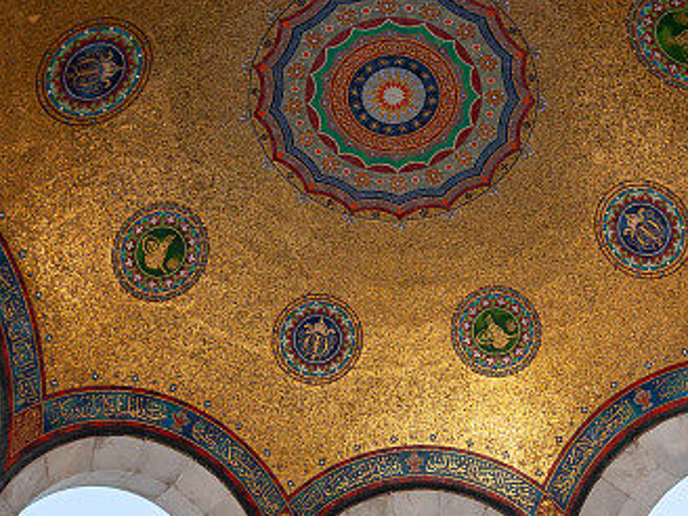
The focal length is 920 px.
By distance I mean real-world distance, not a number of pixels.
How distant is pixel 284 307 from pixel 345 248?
74 cm

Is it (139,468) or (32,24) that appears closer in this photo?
(32,24)

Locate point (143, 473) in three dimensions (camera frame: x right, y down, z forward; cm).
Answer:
(-166, 181, 775)

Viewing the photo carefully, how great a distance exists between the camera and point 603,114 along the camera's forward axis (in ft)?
22.9

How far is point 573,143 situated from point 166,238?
10.9 feet

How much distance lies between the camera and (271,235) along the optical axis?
306 inches

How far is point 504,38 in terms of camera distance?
697 cm

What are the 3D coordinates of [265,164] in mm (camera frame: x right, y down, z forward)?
(-622, -743, 7553)

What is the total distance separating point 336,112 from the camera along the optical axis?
24.6ft

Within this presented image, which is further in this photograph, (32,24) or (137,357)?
(137,357)

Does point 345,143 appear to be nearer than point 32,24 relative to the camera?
No

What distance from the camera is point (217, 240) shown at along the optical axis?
7.69 metres

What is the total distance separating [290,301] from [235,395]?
3.13ft

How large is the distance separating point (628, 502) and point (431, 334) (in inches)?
86.3

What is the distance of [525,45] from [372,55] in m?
1.18

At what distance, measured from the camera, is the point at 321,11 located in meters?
6.99

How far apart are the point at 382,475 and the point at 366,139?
9.88ft

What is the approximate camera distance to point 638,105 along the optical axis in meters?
6.83

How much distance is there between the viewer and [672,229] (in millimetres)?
7120

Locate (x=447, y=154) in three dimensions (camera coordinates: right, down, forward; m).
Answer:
(0.86, -0.84, 7.55)

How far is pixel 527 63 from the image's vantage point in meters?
7.01
